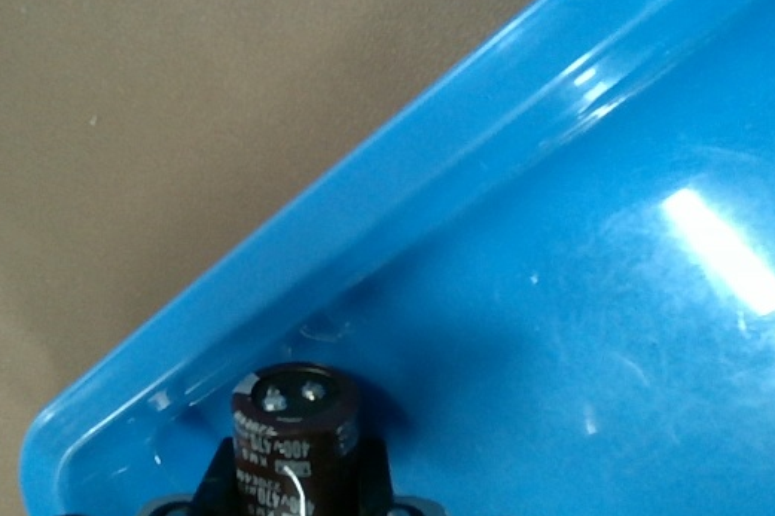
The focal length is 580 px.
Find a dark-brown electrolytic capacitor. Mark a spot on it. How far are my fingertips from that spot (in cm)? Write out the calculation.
Where the fingertips would meet: at (301, 492), depth: about 16.4 cm
Dark-brown electrolytic capacitor: at (289, 431), depth: about 12.2 cm
Forward = object depth - fingertip depth = 12.2 - 16.4 = -4.2 cm
Right of the fingertips: about 0.0 cm
Down from the fingertips: about -2.9 cm
Straight-line distance = sqrt(forward^2 + right^2 + down^2) = sqrt((-4.2)^2 + 0.0^2 + (-2.9)^2) = 5.1 cm
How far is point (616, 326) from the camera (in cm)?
12.9
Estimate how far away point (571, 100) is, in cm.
10.3
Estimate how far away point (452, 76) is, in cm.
9.6
